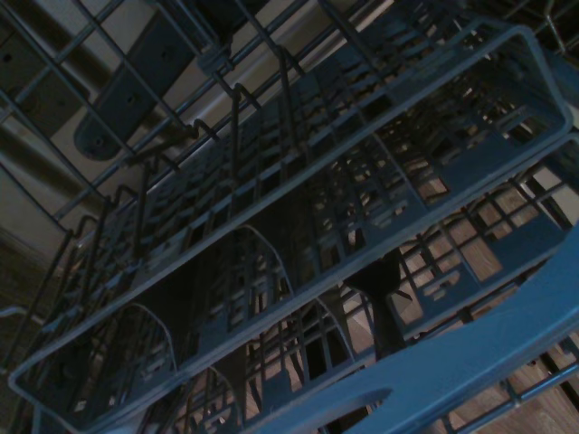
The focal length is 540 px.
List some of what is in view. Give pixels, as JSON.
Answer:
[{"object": "grey plastic cutlery basket", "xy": [298, 227]}]

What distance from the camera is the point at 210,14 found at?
273 mm
